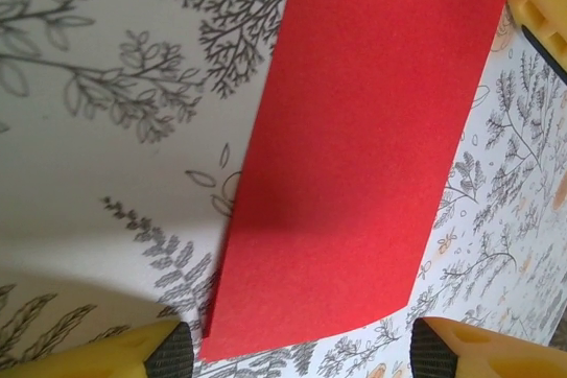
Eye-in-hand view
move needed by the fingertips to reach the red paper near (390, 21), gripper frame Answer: Right by 0.023 m, up by 0.064 m, forward by 0.044 m.
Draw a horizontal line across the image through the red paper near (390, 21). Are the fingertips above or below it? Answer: Below.
